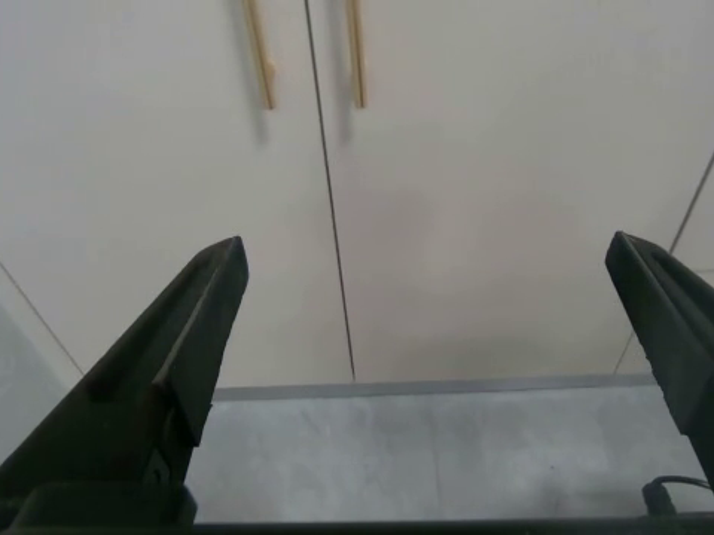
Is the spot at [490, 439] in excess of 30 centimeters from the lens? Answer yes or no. Yes.
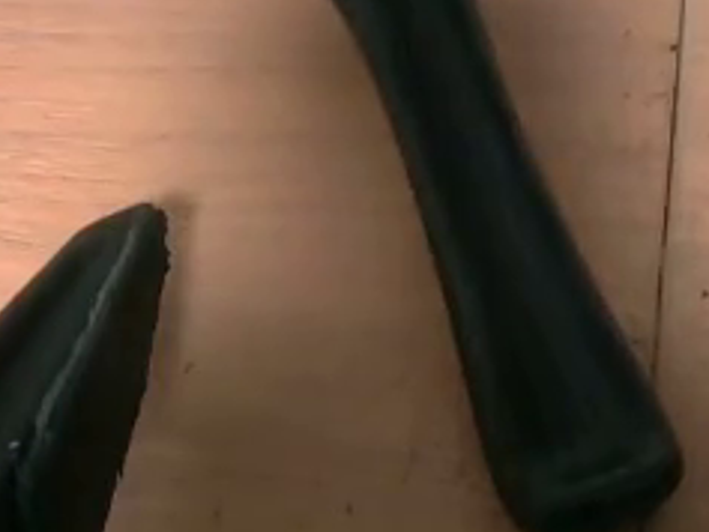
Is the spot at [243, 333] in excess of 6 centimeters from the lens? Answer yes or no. Yes.
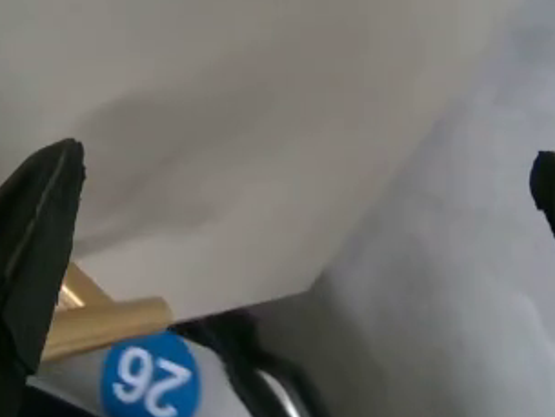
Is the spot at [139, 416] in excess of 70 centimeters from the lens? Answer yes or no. No.
